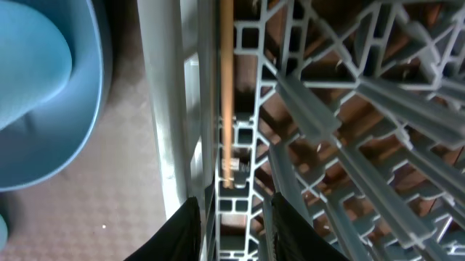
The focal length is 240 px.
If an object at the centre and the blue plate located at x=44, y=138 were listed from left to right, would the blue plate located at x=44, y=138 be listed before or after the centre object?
before
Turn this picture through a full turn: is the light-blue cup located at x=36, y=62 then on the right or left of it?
left
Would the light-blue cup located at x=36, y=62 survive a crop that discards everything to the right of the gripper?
yes
